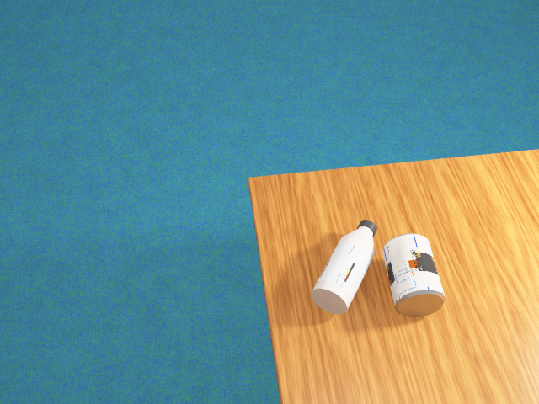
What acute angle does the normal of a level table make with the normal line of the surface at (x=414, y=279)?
16°
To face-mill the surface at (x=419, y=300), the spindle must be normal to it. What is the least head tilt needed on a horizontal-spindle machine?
0°
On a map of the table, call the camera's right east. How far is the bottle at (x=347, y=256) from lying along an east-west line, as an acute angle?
63°
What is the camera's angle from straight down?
40°
